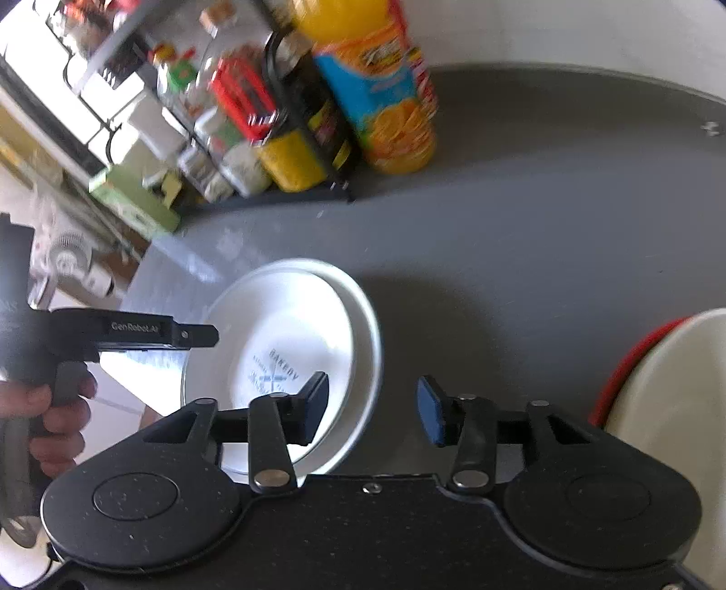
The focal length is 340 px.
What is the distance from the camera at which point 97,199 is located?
0.983m

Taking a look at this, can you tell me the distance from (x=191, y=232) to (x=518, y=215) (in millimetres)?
463

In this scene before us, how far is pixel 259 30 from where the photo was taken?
0.229 meters

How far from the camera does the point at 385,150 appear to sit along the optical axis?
327mm

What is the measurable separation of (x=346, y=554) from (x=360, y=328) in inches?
8.04

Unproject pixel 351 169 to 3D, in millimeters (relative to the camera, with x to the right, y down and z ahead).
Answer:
(-26, -156, 379)

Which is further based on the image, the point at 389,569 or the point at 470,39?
the point at 470,39

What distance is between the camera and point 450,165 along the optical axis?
34.4 cm

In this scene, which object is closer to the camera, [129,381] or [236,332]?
[236,332]

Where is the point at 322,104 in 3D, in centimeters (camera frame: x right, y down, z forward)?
(-5.4, -20.8, 31.1)

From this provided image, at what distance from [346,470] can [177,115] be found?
0.494 meters

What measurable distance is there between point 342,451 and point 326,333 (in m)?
0.108

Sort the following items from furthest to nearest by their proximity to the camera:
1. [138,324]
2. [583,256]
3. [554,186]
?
[554,186]
[583,256]
[138,324]

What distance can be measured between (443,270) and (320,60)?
222mm

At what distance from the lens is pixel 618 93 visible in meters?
0.284

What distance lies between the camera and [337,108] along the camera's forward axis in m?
0.331

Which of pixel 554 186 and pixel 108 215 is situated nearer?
pixel 554 186

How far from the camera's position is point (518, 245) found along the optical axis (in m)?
0.276

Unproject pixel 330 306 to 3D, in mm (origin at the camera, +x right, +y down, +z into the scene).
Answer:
(-36, 5, 278)

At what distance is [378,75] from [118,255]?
4.630ft

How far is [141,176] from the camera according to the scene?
447 mm

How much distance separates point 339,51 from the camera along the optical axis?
0.225m

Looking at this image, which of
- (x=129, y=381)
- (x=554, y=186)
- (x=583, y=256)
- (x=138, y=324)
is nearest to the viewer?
(x=138, y=324)
